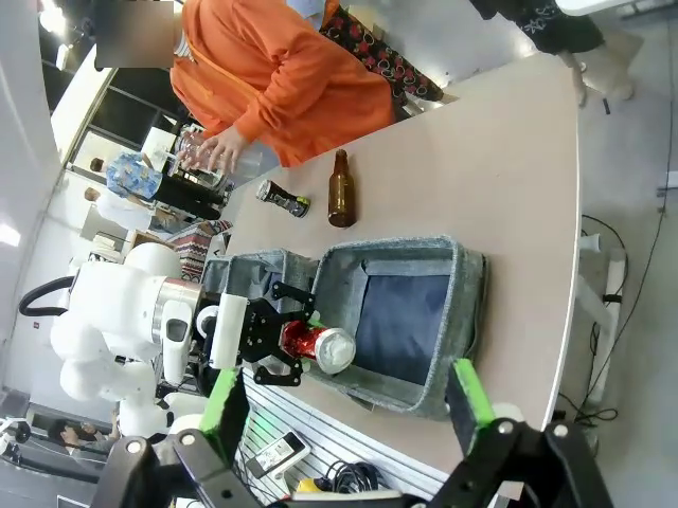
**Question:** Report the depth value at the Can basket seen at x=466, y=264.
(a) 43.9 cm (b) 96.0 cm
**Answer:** (a) 43.9 cm

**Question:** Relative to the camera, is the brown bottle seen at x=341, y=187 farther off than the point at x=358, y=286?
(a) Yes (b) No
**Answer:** (a) Yes

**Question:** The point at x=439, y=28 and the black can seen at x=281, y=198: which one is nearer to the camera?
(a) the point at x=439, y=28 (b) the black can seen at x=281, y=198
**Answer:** (b) the black can seen at x=281, y=198

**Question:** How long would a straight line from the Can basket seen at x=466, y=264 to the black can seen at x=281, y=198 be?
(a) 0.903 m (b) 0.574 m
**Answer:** (b) 0.574 m

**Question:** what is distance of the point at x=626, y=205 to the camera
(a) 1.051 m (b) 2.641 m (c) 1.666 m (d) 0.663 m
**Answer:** (a) 1.051 m

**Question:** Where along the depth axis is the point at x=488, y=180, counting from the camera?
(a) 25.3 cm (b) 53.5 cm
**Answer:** (b) 53.5 cm

